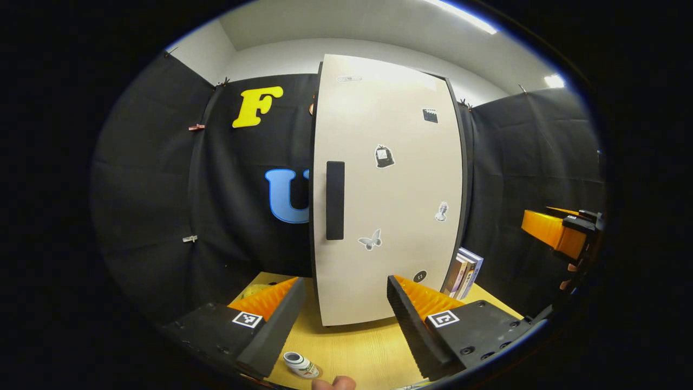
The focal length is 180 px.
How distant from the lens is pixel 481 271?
0.855 meters

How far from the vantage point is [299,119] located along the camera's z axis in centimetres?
84.4

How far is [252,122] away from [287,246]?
0.829m

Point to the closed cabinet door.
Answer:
(387, 189)

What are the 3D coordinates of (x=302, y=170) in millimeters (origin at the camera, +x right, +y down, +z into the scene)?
(-221, -157, 864)

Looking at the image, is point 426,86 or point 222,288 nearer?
point 426,86

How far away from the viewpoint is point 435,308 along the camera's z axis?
8.0 cm

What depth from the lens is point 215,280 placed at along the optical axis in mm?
771

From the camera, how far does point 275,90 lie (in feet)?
2.598

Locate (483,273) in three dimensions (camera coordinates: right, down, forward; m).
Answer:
(0.989, 0.617, 0.832)

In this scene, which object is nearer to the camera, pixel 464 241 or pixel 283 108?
pixel 283 108

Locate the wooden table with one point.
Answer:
(357, 346)

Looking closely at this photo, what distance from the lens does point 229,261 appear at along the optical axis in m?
0.844

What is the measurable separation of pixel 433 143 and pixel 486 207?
986 millimetres

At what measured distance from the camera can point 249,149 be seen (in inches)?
31.97

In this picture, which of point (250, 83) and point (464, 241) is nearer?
point (250, 83)

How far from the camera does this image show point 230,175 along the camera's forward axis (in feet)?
2.637

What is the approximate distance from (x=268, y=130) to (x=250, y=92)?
14.31 inches

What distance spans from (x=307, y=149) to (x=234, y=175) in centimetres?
44.3
